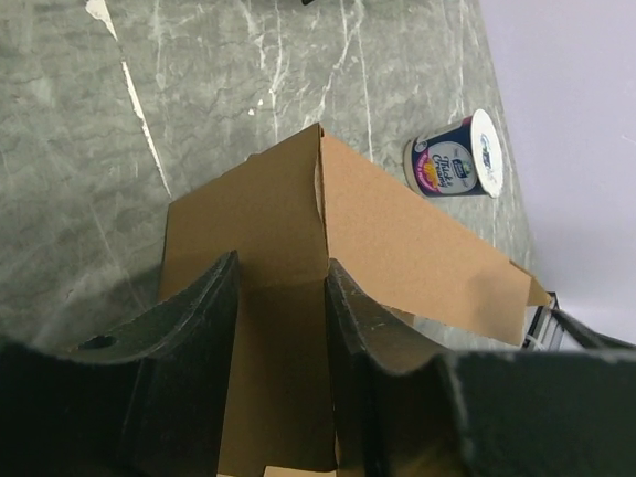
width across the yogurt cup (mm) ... 57
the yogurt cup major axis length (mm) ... 84
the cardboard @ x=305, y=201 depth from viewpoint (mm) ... 142
